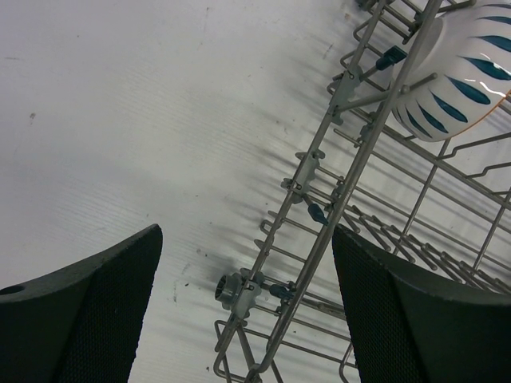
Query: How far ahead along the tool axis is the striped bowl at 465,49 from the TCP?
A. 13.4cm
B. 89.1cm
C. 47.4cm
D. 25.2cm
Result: A
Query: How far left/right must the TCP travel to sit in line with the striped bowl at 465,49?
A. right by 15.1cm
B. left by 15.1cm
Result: A
